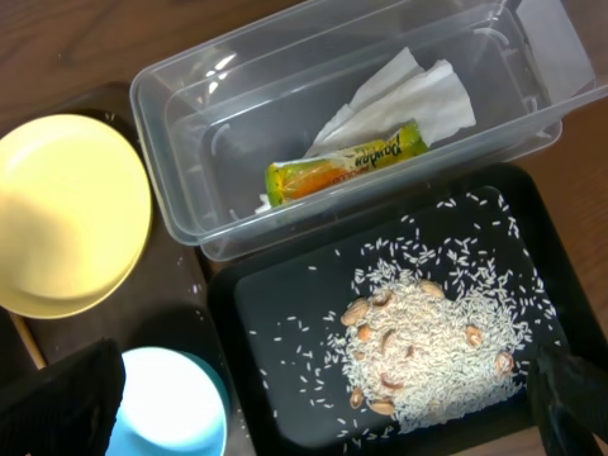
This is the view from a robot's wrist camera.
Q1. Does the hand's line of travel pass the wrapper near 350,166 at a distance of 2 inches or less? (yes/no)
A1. yes

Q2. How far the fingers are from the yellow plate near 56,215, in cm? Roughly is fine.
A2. roughly 39 centimeters

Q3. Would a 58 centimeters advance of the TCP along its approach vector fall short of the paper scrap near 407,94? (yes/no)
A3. no

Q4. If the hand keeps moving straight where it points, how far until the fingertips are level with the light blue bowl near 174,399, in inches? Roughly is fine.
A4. About 7 inches along the axis.

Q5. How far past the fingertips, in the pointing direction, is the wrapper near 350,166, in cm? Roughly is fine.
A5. Looks like 25 centimeters.

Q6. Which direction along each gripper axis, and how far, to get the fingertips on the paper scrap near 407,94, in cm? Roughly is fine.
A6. In the end effector's own frame, reaching the paper scrap near 407,94 takes a move of 7 centimeters right, 3 centimeters up and 28 centimeters forward.

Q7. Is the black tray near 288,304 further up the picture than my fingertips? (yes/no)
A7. Yes.

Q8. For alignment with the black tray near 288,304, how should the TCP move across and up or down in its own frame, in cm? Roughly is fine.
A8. The alignment correction needed for the black tray near 288,304 in the gripper frame is 3 centimeters left and 14 centimeters down.

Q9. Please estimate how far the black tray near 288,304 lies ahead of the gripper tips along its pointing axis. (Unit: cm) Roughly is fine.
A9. The black tray near 288,304: 22 centimeters.

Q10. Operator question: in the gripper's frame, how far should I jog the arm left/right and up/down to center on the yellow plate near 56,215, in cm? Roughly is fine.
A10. It's 25 centimeters left and 8 centimeters down in the gripper's frame.

